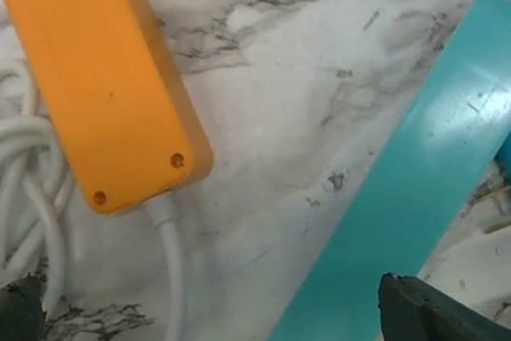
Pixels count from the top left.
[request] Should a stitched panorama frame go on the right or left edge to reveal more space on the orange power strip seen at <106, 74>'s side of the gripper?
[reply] Left
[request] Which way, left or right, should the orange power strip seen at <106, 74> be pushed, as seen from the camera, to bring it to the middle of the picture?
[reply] Right
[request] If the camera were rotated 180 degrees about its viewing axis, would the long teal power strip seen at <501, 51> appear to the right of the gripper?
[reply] No
